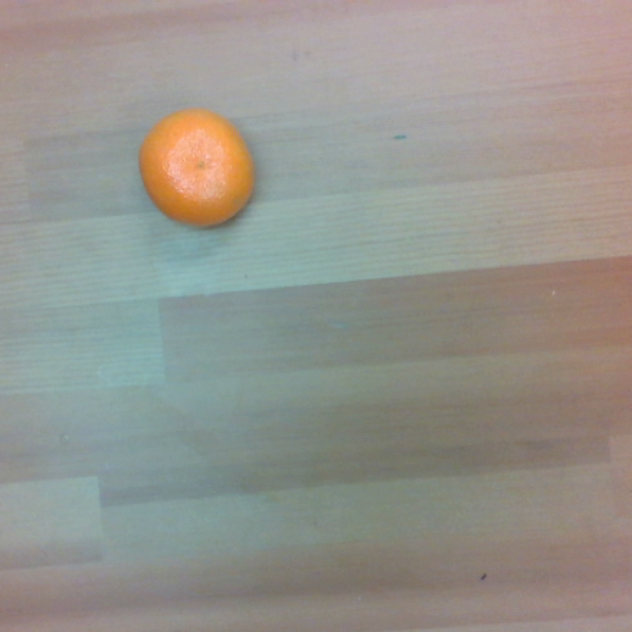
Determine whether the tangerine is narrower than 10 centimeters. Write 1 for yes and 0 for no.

1

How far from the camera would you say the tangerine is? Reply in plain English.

Maybe 40.8 centimeters.

